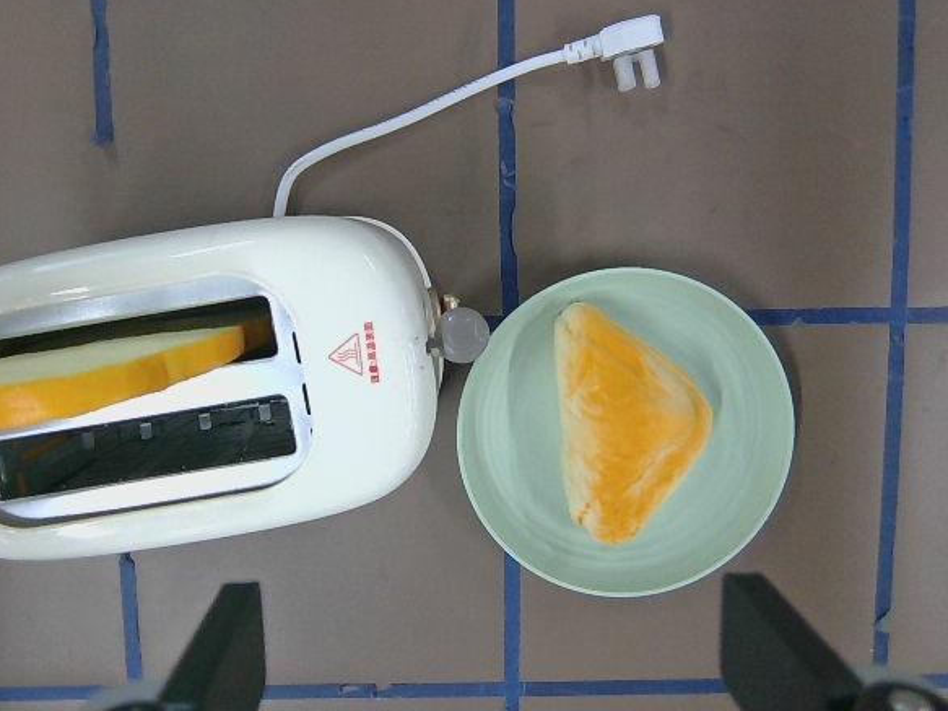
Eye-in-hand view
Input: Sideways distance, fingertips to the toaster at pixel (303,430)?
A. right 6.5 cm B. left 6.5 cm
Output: B
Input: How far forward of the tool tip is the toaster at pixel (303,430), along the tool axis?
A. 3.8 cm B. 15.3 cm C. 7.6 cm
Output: B
